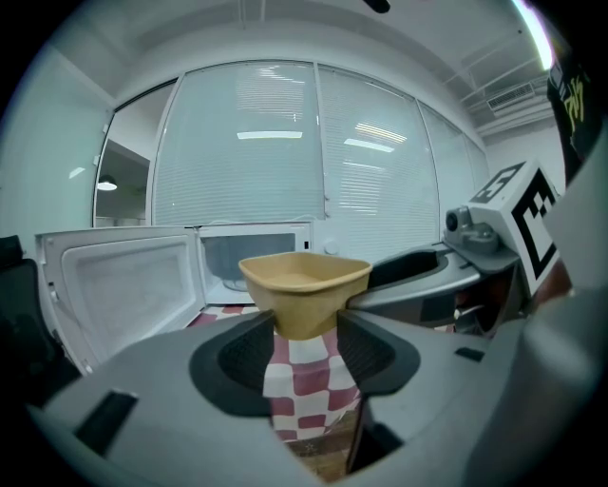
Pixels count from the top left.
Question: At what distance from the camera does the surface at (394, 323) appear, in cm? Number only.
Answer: 7.3

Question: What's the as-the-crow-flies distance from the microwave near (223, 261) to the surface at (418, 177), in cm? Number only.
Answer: 147.7

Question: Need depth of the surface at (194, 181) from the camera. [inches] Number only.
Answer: 25.8

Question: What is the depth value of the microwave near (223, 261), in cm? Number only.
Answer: 56.8

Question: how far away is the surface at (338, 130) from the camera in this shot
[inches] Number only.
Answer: 31.0

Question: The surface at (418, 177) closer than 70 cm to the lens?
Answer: no

